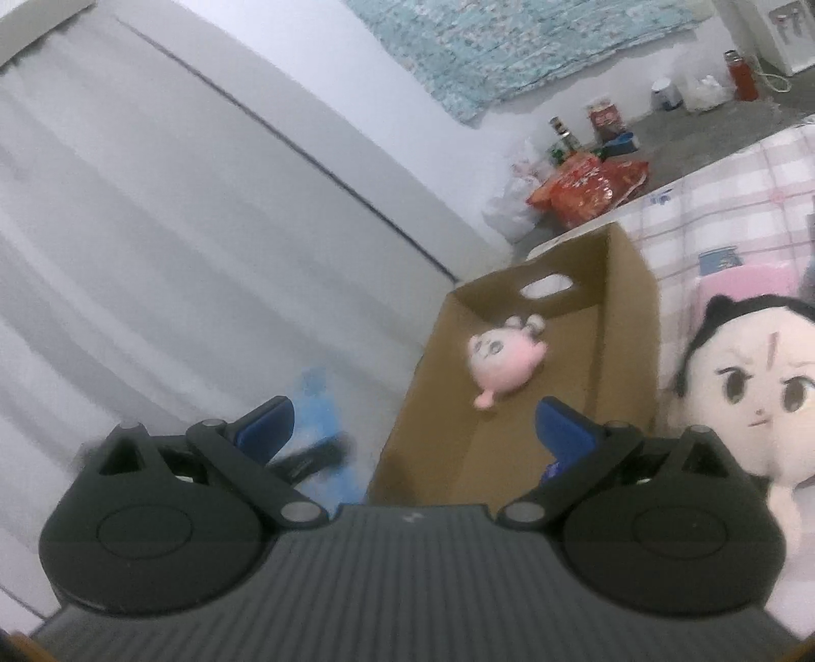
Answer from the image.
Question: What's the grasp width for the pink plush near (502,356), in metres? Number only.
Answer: 0.108

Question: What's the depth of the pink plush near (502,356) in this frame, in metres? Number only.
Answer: 0.482

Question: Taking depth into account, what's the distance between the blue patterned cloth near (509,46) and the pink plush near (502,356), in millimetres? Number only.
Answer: 1465

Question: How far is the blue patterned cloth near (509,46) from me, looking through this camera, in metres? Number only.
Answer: 1.279

